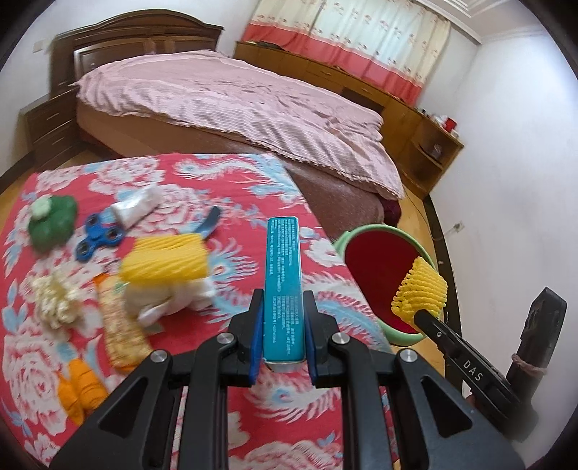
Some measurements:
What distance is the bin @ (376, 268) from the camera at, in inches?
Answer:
19.2in.
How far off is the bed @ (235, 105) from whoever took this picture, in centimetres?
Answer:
73.6cm.
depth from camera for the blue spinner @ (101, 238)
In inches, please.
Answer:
7.8in.
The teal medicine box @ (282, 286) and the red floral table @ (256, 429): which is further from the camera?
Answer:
The red floral table.
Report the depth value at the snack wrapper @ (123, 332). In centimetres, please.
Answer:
14.3cm.
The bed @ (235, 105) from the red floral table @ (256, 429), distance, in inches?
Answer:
36.4in.
